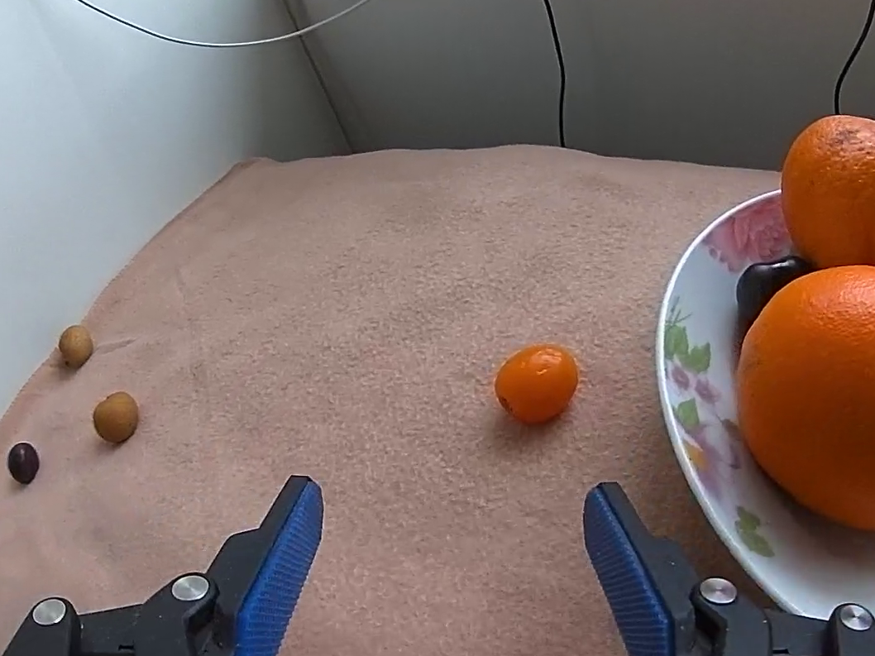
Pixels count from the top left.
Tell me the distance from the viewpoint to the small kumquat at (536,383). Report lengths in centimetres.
16.2 cm
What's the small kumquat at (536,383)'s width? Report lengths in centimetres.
2.9 cm
